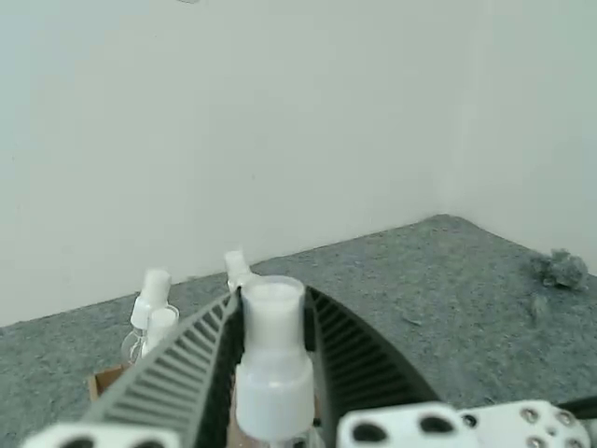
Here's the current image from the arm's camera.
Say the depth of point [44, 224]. 43.8 centimeters
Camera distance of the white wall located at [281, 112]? 51.2 centimeters
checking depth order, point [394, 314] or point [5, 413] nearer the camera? point [5, 413]
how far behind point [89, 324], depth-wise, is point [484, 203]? 25.1 centimeters
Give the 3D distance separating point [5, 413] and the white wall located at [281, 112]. 39.8 centimeters
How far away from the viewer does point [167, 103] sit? 44.7 centimeters
